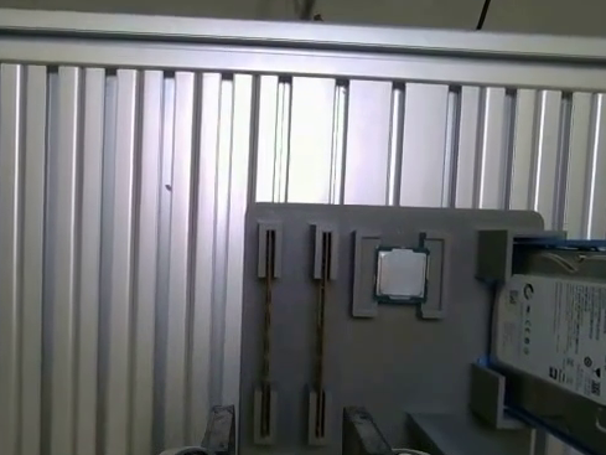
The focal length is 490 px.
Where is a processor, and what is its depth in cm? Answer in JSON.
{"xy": [402, 274], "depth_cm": 32.0}
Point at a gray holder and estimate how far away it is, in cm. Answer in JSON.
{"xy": [403, 376], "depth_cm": 33.6}
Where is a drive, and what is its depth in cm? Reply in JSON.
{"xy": [564, 339], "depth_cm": 25.6}
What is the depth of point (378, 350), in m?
0.334
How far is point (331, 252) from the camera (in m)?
0.318
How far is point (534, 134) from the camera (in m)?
0.334
